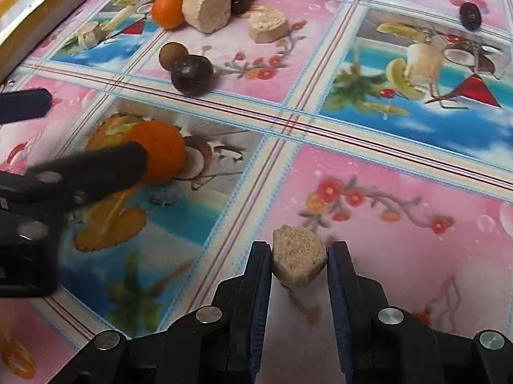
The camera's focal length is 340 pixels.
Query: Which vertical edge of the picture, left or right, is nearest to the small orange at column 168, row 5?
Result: left
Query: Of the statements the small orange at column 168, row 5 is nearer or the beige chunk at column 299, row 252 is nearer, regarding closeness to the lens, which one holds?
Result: the beige chunk is nearer
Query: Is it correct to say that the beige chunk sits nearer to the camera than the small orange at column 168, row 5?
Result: yes
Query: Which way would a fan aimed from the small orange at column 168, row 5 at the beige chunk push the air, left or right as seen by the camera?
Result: right
